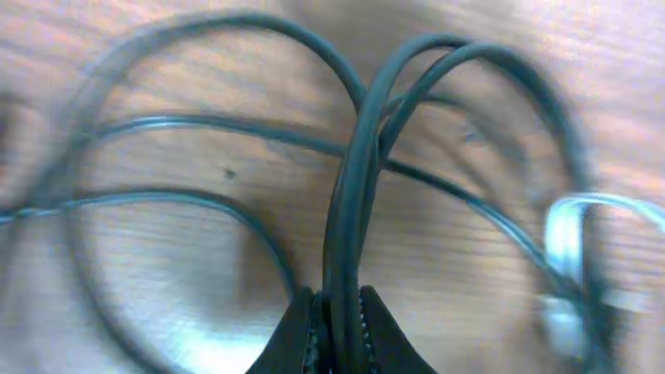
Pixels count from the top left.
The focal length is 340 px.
<question>Estimate how far from the lens pixel (18, 45) is. Measure in cm.</question>
<answer>Roughly 12.8 cm</answer>
<question>Which one's nearer, pixel (442, 306) or pixel (86, 178)?</question>
<answer>Pixel (86, 178)</answer>
<question>From this vantage point, how far off is pixel (525, 344)? Measure in cm.</question>
<answer>Roughly 15.3 cm</answer>
<question>How far away does pixel (402, 98) sit from the point where this was shot? Measure in cm.</question>
<answer>Roughly 15.0 cm</answer>
